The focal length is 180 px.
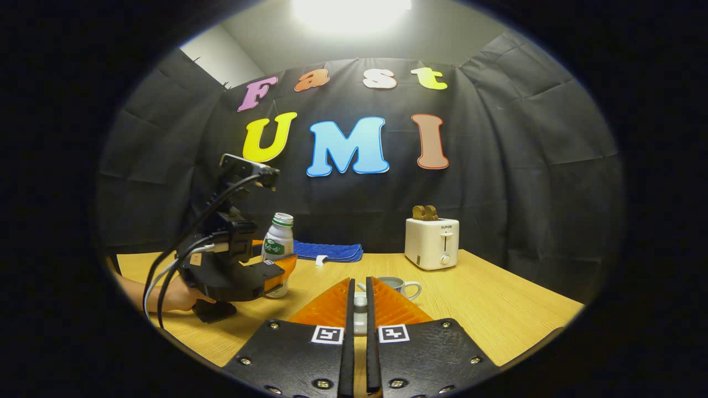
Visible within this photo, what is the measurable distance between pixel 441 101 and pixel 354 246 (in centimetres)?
96.2

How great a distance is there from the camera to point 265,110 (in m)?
0.775

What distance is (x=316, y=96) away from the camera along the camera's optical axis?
777mm

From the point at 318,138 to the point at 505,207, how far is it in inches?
34.50

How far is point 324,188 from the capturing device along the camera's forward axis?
2.334 feet

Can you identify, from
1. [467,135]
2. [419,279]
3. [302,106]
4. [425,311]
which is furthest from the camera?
[302,106]

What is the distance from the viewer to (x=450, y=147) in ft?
2.278

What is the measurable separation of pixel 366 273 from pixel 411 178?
0.467 metres

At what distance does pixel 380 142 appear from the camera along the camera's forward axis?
71.3 cm

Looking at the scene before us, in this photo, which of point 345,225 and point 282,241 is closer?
point 282,241

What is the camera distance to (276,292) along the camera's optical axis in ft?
0.902

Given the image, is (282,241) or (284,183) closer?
(282,241)

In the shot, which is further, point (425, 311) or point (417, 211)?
point (417, 211)

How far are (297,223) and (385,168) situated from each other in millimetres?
458

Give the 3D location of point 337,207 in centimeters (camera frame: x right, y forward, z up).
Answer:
(-6.8, 71.2, -1.8)

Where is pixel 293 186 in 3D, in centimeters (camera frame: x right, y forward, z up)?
(-26.4, 72.5, 8.7)

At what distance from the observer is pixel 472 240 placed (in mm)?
618

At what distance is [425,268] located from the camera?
0.435 m

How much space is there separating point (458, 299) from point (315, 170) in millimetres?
698

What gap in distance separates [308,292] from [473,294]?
13.66 inches

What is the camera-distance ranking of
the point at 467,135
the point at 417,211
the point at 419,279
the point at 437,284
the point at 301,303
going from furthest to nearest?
the point at 467,135 → the point at 417,211 → the point at 419,279 → the point at 437,284 → the point at 301,303

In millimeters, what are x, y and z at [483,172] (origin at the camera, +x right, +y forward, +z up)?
(570, 613, 158)

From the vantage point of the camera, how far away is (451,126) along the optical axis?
27.62 inches
